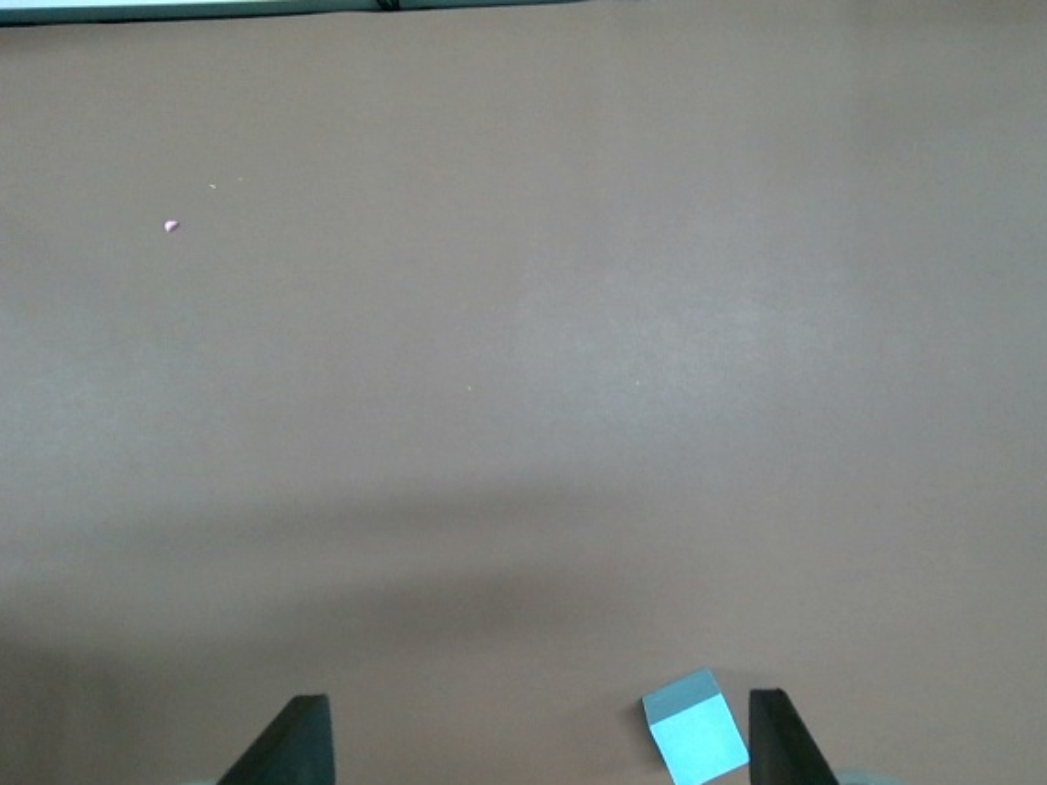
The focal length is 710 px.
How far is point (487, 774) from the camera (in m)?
0.588
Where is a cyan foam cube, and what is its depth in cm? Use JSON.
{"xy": [689, 718], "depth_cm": 53.5}
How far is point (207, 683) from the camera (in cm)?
57.8
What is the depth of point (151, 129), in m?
0.558
